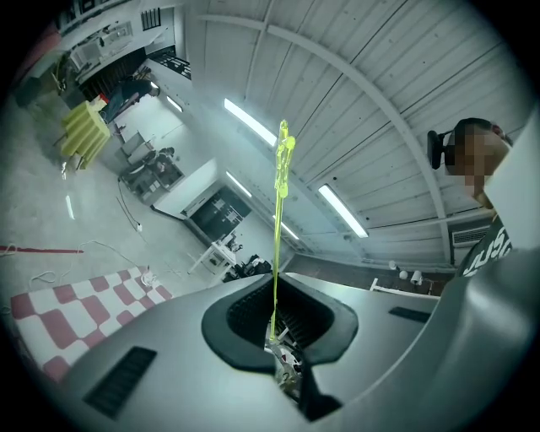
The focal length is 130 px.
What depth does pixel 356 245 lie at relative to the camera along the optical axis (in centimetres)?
276.7

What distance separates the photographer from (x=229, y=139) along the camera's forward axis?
10.486 ft

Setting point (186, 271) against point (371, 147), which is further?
point (186, 271)

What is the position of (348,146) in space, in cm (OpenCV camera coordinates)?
(102.1, -90.1, 144.5)

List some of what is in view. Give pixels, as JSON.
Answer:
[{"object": "yellow star stick", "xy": [277, 219]}]

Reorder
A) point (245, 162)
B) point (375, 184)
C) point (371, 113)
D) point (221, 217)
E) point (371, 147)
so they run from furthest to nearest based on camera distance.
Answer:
point (221, 217)
point (245, 162)
point (375, 184)
point (371, 147)
point (371, 113)

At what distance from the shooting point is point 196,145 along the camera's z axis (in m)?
3.268

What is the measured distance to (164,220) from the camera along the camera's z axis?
9.376 feet

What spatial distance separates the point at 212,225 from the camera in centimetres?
441.0

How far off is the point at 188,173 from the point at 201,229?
2.126m

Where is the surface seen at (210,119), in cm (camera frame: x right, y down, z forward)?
(-171.7, -264.2, 289.3)

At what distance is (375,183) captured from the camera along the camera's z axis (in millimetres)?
1515

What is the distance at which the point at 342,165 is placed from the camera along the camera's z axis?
172.4 centimetres

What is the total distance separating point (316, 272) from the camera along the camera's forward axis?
154.55 inches

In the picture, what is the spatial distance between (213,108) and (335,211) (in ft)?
11.970

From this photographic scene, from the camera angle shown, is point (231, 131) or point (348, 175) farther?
point (231, 131)

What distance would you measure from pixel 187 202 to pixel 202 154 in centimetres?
169.2

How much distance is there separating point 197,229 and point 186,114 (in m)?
4.181
